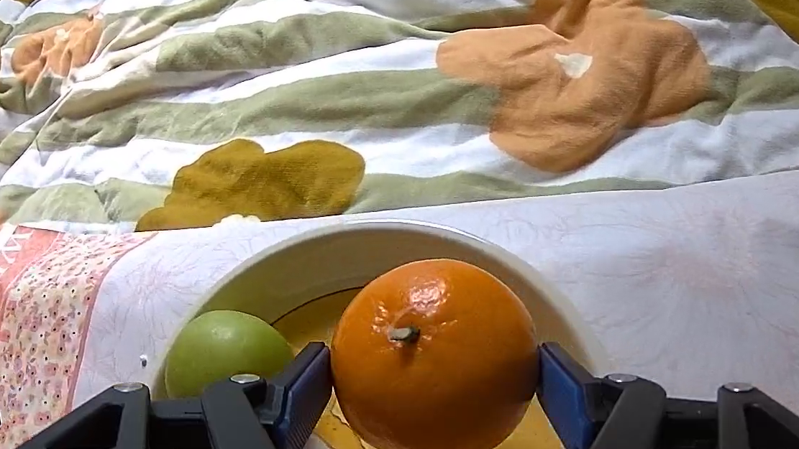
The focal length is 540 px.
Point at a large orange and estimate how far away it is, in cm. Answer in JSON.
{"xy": [435, 347], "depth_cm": 12.0}
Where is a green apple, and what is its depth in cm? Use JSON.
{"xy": [219, 343], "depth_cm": 19.0}
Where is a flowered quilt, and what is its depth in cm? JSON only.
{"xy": [603, 3], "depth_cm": 55.4}
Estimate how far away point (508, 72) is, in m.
0.52
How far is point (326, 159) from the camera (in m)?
0.53
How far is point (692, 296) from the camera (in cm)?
21.1
